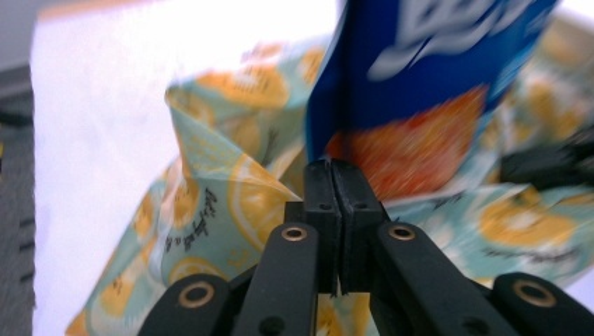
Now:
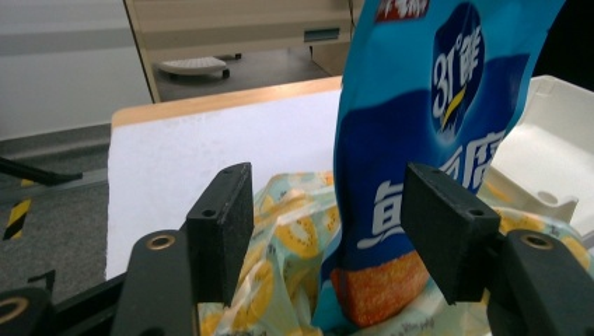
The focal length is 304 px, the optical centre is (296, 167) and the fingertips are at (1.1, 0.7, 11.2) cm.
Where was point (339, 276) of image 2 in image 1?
[342, 145]
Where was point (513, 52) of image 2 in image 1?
out of view
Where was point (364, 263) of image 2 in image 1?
[386, 113]
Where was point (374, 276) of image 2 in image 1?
[398, 141]
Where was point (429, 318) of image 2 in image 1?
[456, 194]
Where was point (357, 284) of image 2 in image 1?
[371, 158]
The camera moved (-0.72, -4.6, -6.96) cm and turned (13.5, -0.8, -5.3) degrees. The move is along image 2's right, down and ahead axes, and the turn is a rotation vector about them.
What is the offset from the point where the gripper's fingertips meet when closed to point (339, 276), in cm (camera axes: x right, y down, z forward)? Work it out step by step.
Match in image 1: (342, 145)
Lens distortion: small
Corrected for the turn = (342, 145) rotated by (-13.5, 0.8, 5.3) degrees = (345, 222)
Shift in y = 222 - 276 = -54 px
Pixels from centre = 222 - 167 = 55 px
Depth = (focal length * move down - pixels from centre * move ahead) / shift = (304 * (-4.6) - 55 * (-6.96)) / (-54) = (-1398.4 - (-382.8)) / (-54) = -1015.6 / (-54) = 18.8 cm
Right of the camera = (x - centre x) * depth / focal length = (339 - 296) * 18.8 / 304 = 2.7 cm
Down from the camera = (y - centre y) * depth / focal length = (276 - 167) * 18.8 / 304 = 6.7 cm
From the fingertips = (right, down, depth) - fingertips = (2.7, 6.7, 18.8) - (1.1, 0.7, 11.2) = (1.6, 6.0, 7.6) cm
Would closing now pinch that exact spot? no
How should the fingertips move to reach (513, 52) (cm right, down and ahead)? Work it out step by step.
Match in image 1: out of view, so can't triangulate
Depth by eye ≈ 16.4 cm
Right of the camera ≈ 11.9 cm
Down from the camera ≈ -6.3 cm
From the fingertips = (right, down, depth) - fingertips = (11.9, -6.3, 16.4) - (1.1, 0.7, 11.2) = (10.8, -7.0, 5.2) cm
Would closing now pinch that exact spot? no
